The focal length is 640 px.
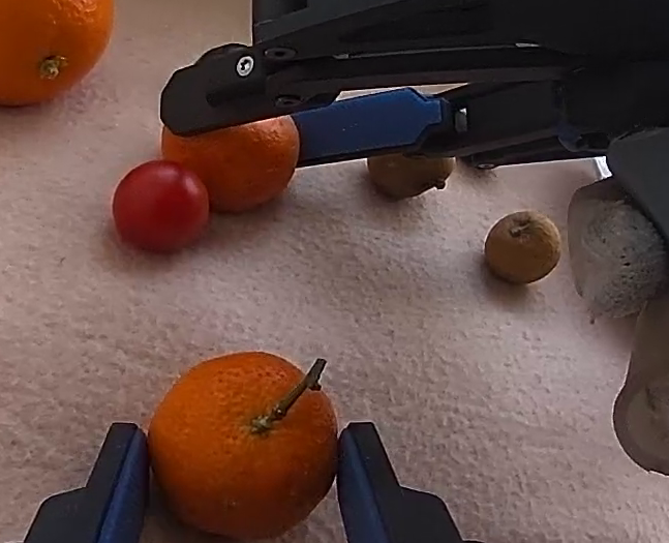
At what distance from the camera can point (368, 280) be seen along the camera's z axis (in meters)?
0.187

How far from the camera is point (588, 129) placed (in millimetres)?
122

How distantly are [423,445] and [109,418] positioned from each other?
0.251 feet

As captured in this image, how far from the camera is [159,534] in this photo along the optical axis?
11.2 cm

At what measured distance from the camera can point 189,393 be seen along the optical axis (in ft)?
0.370

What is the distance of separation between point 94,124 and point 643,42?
15.5 centimetres

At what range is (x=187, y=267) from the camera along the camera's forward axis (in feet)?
0.528

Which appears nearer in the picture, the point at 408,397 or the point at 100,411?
the point at 100,411

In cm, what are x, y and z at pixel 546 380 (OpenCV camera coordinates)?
(6.7, 3.3, 19.0)

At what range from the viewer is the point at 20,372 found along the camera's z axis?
4.73 inches

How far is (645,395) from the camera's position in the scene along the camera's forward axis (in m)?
0.113

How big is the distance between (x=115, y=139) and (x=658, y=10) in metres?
0.154

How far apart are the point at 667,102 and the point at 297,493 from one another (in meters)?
0.095

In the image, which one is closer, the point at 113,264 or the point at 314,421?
the point at 314,421

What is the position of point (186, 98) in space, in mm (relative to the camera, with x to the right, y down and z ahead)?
(-38, -46, 159)

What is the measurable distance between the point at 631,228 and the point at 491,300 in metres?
0.094

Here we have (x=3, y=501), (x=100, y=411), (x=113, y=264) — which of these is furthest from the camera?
(x=113, y=264)

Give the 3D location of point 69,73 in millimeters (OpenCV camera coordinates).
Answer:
(-76, -59, 169)

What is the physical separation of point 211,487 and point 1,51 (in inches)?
5.14

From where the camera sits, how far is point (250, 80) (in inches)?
5.48

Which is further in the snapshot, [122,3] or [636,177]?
[122,3]

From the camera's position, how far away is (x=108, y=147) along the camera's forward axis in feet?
0.586

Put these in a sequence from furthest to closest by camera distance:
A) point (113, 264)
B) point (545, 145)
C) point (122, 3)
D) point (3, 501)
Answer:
point (122, 3) → point (545, 145) → point (113, 264) → point (3, 501)
